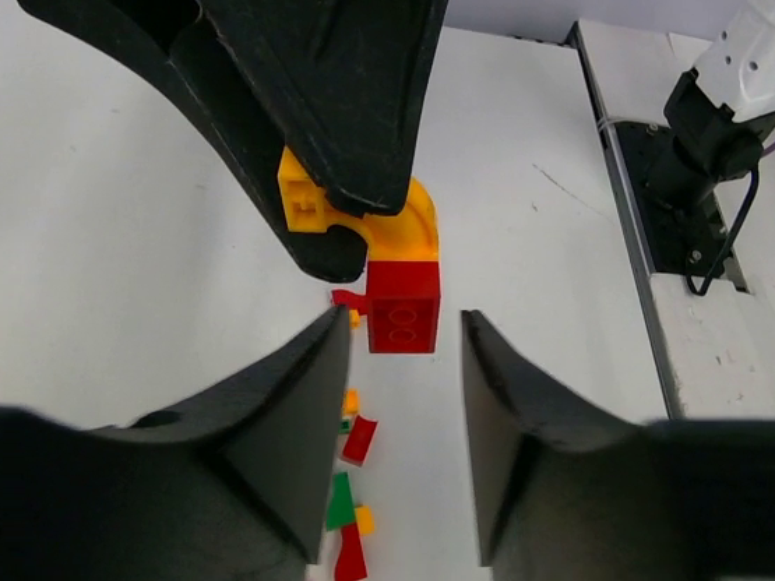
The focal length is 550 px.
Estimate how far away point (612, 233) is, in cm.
53.8
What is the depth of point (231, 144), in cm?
12.0
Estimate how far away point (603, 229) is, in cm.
54.0
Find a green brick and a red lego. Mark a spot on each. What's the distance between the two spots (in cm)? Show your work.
Green brick: pixel (341, 510), depth ≈ 34.5 cm
Red lego: pixel (358, 446), depth ≈ 37.1 cm
Difference in the image plane ≈ 3.3 cm
Depth difference = 37.1 − 34.5 = 2.6 cm
Distance = √(difference in the image plane² + depth difference²) = √(3.3² + 2.6²) = 4.2 cm
